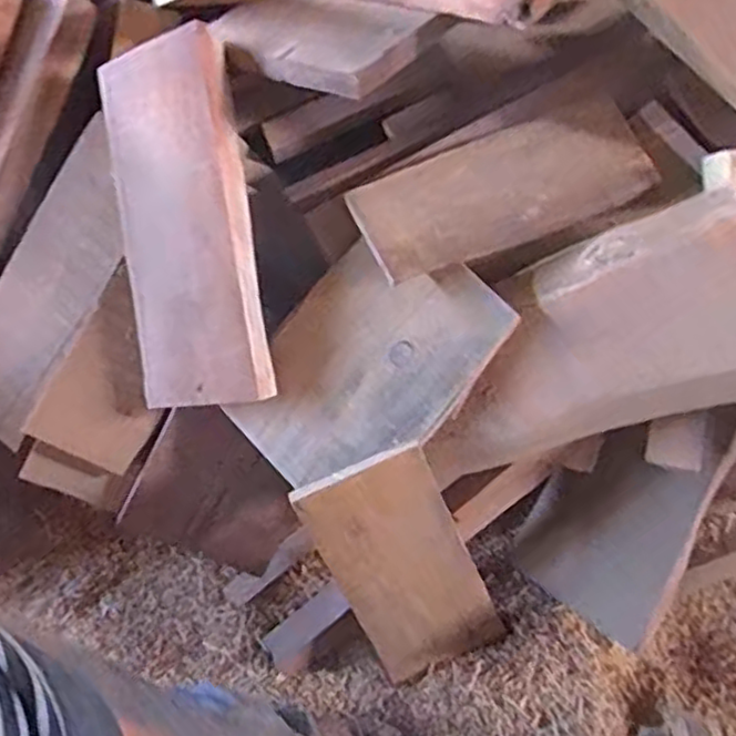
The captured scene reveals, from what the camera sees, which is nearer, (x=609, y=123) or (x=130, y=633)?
(x=609, y=123)

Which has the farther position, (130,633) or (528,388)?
(130,633)

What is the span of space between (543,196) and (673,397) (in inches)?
11.02

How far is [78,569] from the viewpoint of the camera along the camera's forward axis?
1.207 meters

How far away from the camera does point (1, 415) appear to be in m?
1.040

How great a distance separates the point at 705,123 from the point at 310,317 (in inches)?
21.41

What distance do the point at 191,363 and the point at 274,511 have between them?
0.264 meters

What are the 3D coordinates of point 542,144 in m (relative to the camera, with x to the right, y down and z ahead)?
(0.216, -0.276, 0.905)

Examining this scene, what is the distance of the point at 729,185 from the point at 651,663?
63.5 cm

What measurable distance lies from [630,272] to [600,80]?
10.87 inches

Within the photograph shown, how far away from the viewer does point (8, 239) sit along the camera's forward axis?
1.020m

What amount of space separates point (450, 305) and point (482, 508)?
0.920 feet

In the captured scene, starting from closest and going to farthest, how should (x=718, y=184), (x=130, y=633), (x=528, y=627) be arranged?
(x=718, y=184), (x=528, y=627), (x=130, y=633)

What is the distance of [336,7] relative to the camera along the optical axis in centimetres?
89.0

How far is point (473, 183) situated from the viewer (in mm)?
891

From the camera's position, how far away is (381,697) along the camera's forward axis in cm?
102.5

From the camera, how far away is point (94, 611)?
1.173 m

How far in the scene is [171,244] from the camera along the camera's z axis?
0.906 meters

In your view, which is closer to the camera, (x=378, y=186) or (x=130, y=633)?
(x=378, y=186)

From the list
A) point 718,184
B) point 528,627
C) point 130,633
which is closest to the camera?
point 718,184

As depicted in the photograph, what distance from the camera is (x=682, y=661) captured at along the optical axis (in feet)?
3.410

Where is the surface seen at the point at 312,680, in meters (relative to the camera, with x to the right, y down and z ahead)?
(-0.080, 0.446, 1.045)

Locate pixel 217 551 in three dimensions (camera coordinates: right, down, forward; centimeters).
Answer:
(-21.8, 26.6, 105.9)
